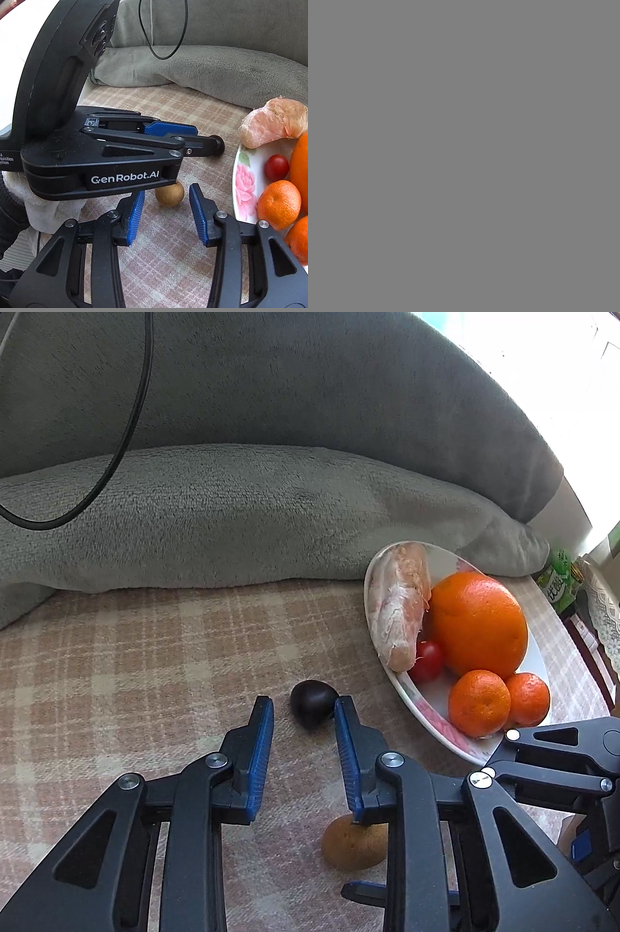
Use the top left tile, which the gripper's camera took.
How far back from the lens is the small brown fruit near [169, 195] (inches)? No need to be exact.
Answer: Around 5 in.
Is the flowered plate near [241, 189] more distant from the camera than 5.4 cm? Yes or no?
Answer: Yes.
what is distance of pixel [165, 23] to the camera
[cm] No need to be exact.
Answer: It's about 18 cm away.
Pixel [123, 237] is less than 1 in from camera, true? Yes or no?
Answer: No.
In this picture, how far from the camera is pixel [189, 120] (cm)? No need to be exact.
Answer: 19 cm.
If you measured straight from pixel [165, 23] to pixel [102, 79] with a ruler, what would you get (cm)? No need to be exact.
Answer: Estimated: 22 cm.
